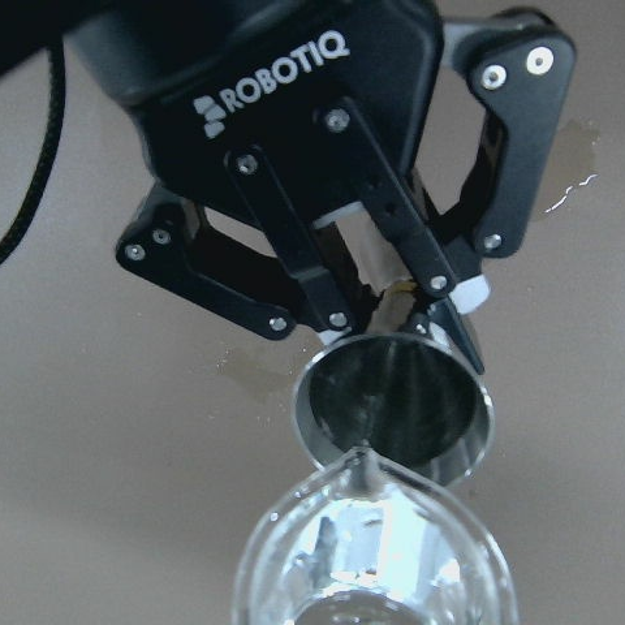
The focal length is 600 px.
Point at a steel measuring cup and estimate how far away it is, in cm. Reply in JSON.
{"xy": [392, 412], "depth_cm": 17.9}
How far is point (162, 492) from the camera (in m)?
0.51
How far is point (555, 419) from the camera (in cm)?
42.6
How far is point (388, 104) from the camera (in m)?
0.14
